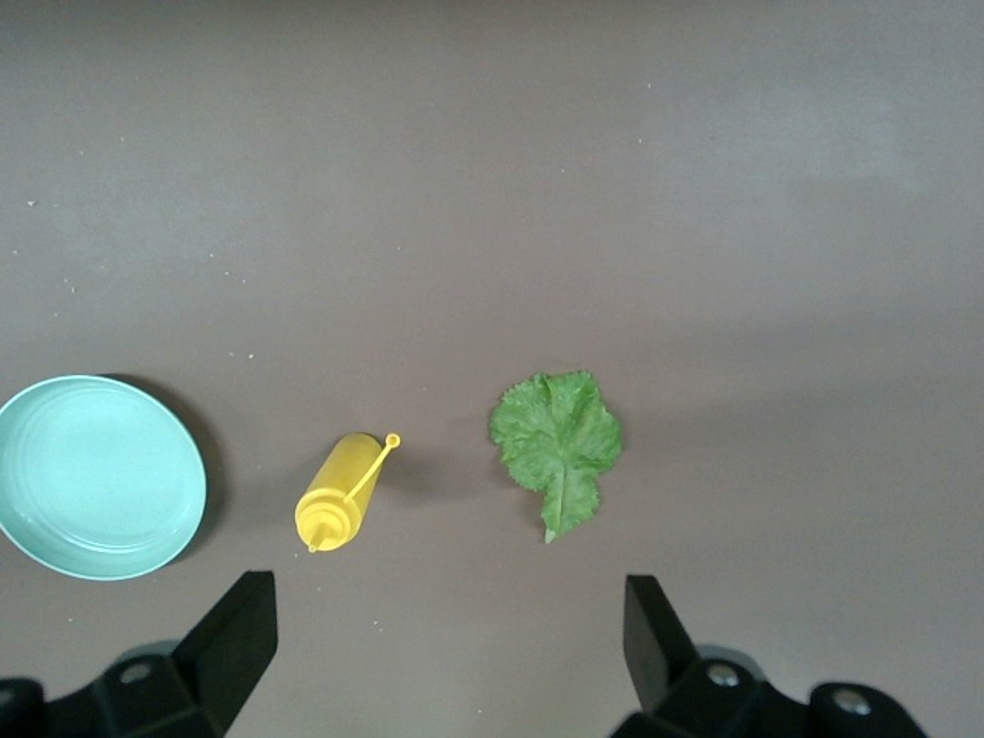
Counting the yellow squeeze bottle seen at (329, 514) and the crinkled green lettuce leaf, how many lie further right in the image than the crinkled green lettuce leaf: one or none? None
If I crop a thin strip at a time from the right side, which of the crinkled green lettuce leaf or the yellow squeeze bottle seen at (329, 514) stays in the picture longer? The yellow squeeze bottle
